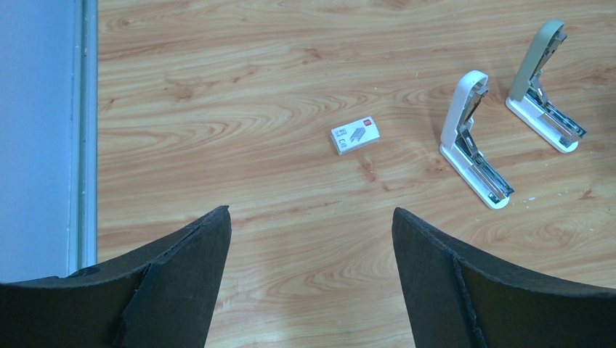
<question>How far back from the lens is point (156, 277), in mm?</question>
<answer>77 millimeters</answer>
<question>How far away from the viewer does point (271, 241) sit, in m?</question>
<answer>0.359 meters</answer>
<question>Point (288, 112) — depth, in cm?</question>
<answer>40.7 centimeters</answer>
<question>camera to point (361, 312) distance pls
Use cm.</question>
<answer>34.2 centimeters</answer>
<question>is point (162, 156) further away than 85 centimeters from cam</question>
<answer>No</answer>
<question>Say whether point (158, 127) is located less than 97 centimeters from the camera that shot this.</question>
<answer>Yes</answer>
